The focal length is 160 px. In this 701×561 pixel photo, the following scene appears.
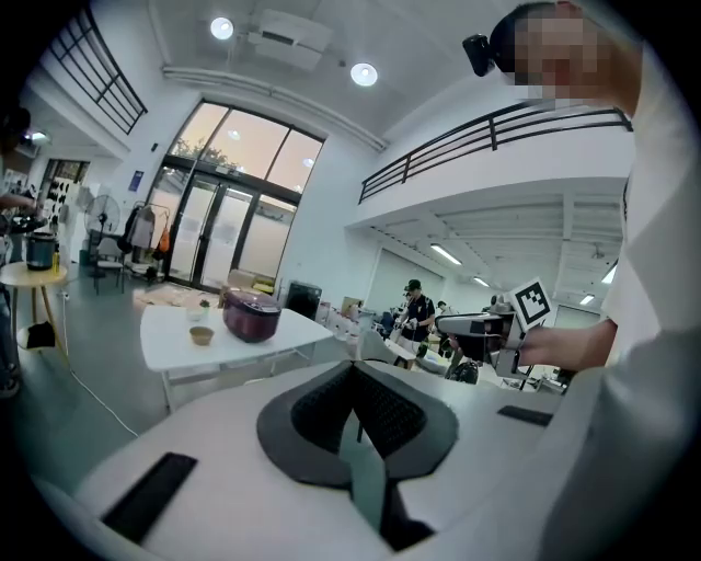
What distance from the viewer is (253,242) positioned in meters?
3.354

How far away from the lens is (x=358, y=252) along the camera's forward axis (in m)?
4.219

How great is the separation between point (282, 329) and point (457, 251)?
4098 millimetres

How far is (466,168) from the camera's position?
1.465 metres

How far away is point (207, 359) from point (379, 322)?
4452 mm

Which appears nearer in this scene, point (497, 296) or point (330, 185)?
point (497, 296)

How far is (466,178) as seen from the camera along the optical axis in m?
1.441

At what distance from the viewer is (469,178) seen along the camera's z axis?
1.403 m

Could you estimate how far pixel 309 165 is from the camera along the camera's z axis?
3601 mm

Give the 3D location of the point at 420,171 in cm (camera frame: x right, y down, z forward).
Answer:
(105.6, -168.5, 218.4)

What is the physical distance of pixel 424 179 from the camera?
2.032 m

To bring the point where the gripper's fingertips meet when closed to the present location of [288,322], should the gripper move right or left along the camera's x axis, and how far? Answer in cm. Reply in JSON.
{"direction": "left", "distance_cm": 50.5}

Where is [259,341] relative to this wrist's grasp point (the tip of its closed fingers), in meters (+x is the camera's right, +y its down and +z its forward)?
(-0.483, 0.260, 0.648)

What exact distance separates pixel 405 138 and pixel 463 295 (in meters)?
5.708

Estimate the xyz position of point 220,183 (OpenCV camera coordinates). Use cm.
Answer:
(-288.0, -213.5, 277.1)

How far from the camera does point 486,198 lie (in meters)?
1.343

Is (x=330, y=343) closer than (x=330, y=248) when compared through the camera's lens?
Yes

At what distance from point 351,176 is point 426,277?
4.112 meters

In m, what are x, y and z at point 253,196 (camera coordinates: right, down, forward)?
(-2.202, -1.883, 3.173)

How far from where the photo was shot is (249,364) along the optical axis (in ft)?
3.162

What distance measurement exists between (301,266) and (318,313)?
1.116 meters

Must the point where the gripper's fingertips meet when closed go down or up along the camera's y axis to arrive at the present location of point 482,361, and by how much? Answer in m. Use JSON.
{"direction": "down", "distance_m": 0.099}

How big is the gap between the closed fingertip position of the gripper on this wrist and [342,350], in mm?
2953

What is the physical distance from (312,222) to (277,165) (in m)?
1.678

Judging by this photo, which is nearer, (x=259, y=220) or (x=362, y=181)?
(x=259, y=220)

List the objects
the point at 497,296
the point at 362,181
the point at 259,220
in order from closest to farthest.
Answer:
the point at 497,296
the point at 259,220
the point at 362,181

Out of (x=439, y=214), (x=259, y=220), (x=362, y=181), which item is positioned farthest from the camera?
(x=362, y=181)
